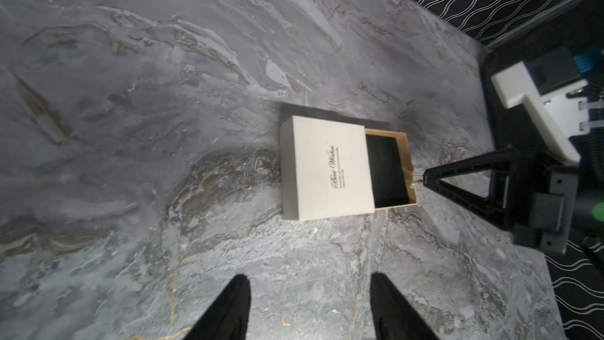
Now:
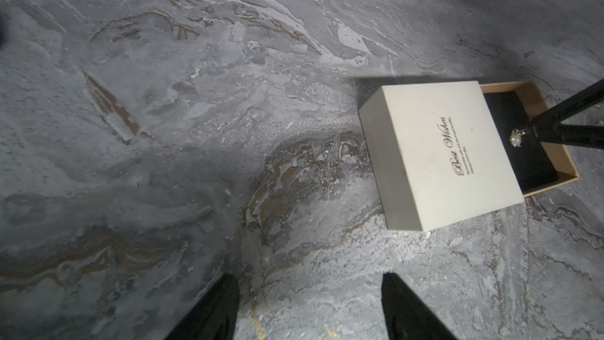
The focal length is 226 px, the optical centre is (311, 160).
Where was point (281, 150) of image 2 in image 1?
[205, 160]
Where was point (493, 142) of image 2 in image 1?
[363, 169]
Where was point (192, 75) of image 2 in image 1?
[128, 89]
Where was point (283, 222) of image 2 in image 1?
[201, 217]
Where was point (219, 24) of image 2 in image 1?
[158, 46]
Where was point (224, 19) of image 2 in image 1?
[163, 41]
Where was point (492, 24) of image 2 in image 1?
[388, 76]
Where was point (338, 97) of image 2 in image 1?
[259, 121]
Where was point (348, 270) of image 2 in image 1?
[250, 255]
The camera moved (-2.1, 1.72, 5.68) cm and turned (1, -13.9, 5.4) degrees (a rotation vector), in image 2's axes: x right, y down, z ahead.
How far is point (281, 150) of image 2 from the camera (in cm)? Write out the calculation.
Match in image 1: (205, 160)
Lens distortion: small
Corrected for the turn = (205, 160) rotated by (-1, 13.9, -5.4) degrees = (267, 171)
Disparity in y = 171 - 150 = 21 px
Pixels from centre = 171 - 160 = 11 px
Depth = (focal length * move down - pixels from centre * move ahead) / disparity = (226 * 1.72 - 11 * 5.68) / 21 = (388.72 - 62.48) / 21 = 326.24 / 21 = 15.5 cm
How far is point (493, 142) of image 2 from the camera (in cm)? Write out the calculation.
Match in image 1: (363, 169)
Lens distortion: small
Corrected for the turn = (363, 169) rotated by (-1, 13.9, -5.4) degrees = (426, 166)
Disparity in x = 426 - 493 = -67 px
Pixels from centre = 426 - 311 = 115 px
Depth = (focal length * move right - pixels from centre * move ahead) / disparity = (226 * (-2.1) - 115 * 5.68) / (-67) = (-474.6 - 653.2) / (-67) = -1127.8 / (-67) = 16.8 cm
